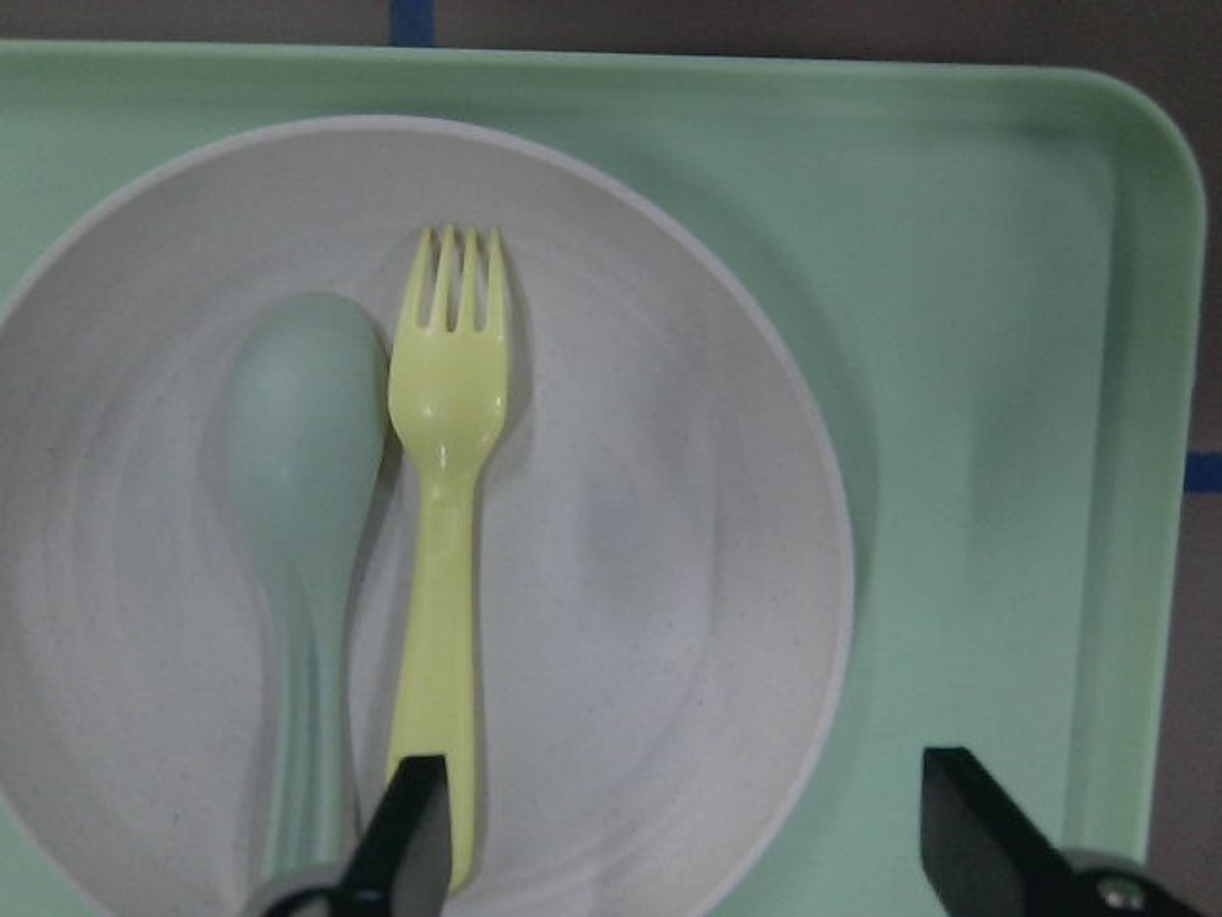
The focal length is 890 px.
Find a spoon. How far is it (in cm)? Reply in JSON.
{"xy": [308, 400], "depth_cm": 19.7}
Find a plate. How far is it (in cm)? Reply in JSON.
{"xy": [669, 545], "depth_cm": 21.4}
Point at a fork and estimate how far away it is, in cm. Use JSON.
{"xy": [447, 392], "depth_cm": 20.0}
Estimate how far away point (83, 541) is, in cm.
20.7
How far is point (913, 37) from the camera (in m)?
0.203
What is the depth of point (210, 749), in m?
0.218
